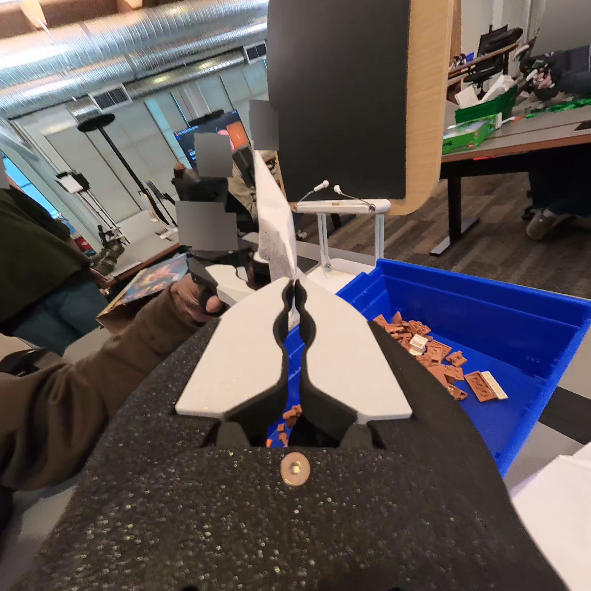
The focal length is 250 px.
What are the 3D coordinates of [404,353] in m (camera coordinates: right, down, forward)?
(0.036, 0.019, 0.083)

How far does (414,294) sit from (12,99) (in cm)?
598.1

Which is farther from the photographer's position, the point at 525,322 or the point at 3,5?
the point at 3,5

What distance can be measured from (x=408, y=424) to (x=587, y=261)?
1992 millimetres

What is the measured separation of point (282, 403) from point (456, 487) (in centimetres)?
4.5

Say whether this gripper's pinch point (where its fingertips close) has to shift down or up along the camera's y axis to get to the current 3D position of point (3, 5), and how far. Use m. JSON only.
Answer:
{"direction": "up", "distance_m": 3.496}

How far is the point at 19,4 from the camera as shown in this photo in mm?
2857

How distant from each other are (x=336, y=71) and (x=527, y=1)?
8243 mm

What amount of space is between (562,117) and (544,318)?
155.4 cm

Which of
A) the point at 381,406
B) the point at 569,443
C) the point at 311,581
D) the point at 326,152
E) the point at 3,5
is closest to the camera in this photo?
the point at 311,581

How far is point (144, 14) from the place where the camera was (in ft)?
11.385

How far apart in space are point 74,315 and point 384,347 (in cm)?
139.2

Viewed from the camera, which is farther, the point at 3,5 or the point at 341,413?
the point at 3,5

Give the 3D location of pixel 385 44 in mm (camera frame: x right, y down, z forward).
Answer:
(101, -283, 279)

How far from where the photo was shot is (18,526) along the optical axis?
347mm

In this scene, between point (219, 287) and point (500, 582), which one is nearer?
point (500, 582)

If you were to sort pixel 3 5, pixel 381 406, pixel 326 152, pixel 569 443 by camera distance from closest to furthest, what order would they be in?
pixel 381 406 → pixel 569 443 → pixel 326 152 → pixel 3 5

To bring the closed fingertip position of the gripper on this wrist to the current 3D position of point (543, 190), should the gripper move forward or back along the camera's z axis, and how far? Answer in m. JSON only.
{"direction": "forward", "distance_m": 1.342}

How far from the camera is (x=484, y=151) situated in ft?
3.811

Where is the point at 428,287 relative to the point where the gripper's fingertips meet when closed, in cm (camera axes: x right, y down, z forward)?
(16.6, -0.2, 16.5)

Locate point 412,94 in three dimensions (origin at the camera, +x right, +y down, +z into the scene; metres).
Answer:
(0.131, -0.225, 0.276)

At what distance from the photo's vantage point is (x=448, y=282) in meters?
0.285

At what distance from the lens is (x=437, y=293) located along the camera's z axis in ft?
0.995

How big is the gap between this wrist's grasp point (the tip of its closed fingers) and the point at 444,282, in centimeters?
22.6

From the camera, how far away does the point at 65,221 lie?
15.514ft

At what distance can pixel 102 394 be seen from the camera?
1.063ft

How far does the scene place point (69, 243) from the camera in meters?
1.136
